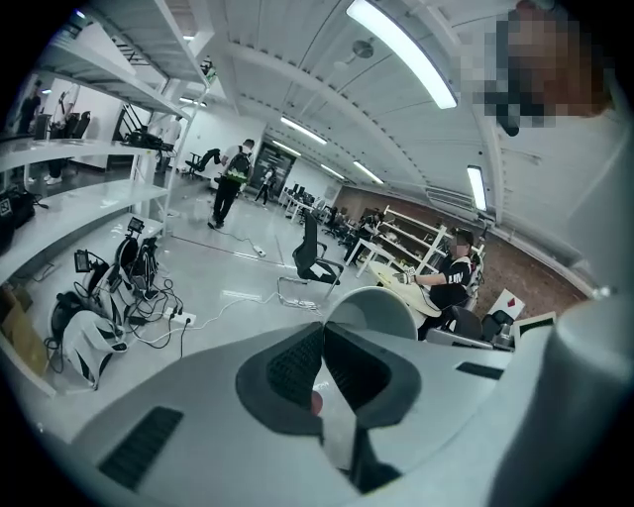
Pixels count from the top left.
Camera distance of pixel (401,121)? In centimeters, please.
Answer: About 184.1 centimeters.
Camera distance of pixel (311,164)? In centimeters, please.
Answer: About 534.3 centimeters.
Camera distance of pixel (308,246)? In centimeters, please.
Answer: About 158.8 centimeters.
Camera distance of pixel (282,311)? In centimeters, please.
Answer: About 144.9 centimeters.
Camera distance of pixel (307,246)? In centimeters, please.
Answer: About 161.1 centimeters.
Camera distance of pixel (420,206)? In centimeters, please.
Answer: About 416.2 centimeters.
